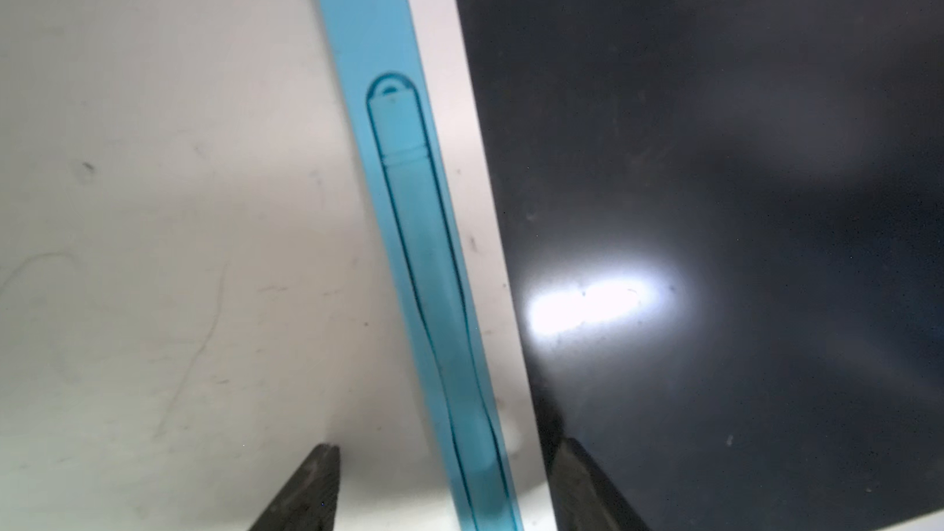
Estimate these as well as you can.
quick check: the tablet left or right of the tool tip
Confirmed: right.

Where is the turquoise stylus left-right relative to the gripper fingers, and how far?
1.1 centimeters to the left or so.

What vertical jog, in the gripper's own frame, puts the fingertips in line with the tablet?
Move 7.8 centimeters up.

Which way, up or down in the wrist camera picture, should the jaws move so they point straight at the turquoise stylus?
Go up.

